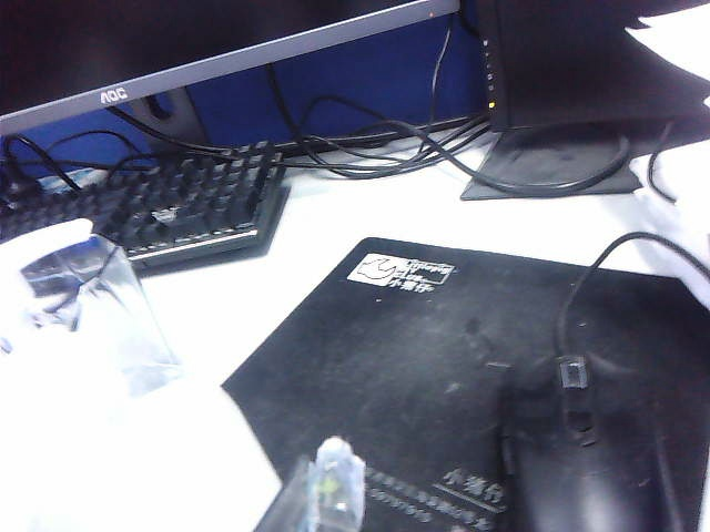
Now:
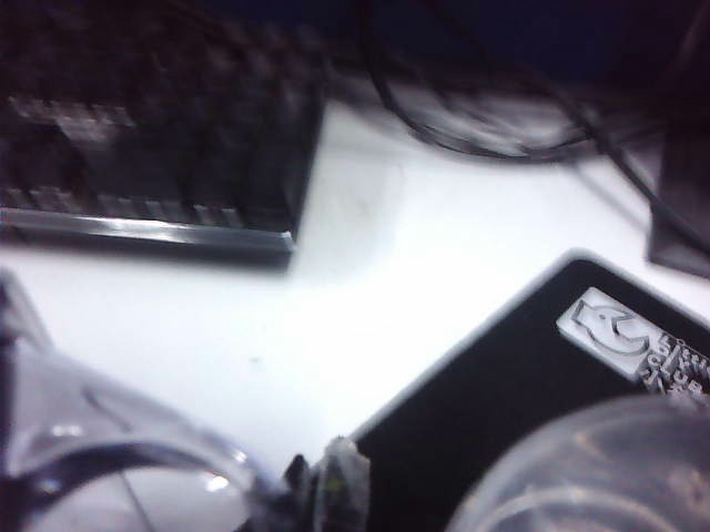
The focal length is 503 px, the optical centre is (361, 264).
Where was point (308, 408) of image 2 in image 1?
[272, 299]
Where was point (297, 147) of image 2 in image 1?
[255, 194]
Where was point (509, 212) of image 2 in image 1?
[389, 199]
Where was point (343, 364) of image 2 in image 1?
[289, 282]
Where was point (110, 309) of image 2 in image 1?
[188, 287]
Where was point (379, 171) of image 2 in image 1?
[320, 199]
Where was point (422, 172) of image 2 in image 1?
[344, 193]
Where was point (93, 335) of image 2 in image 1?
[182, 297]
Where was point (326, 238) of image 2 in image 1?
[287, 237]
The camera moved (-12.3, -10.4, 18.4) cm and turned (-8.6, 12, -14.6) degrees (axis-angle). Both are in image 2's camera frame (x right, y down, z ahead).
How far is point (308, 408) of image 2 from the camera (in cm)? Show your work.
Same point in image 1: (272, 299)
Lens distortion: small
Corrected for the turn = (272, 299) rotated by (8.6, -12, 14.6) degrees = (161, 184)
Disparity in y = 184 − 408 = -224 px
Pixels from centre = 184 − 264 = -80 px
Depth = (focal length × move down − pixels from centre × move ahead) / disparity = (503 × (-10.4) − (-80) × 18.4) / (-224) = (-5231.2 − (-1472)) / (-224) = -3759.2 / (-224) = 16.8 cm
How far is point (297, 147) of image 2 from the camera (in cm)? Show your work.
Same point in image 1: (255, 194)
Lens distortion: small
Corrected for the turn = (255, 194) rotated by (8.6, -12, 14.6) degrees = (167, 66)
Disparity in x = 167 − 297 = -130 px
Pixels from centre = 167 − 361 = -194 px
Depth = (focal length × move right − pixels from centre × move ahead) / disparity = (503 × (-12.3) − (-194) × 18.4) / (-130) = (-6186.9 − (-3569.6)) / (-130) = -2617.3 / (-130) = 20.1 cm
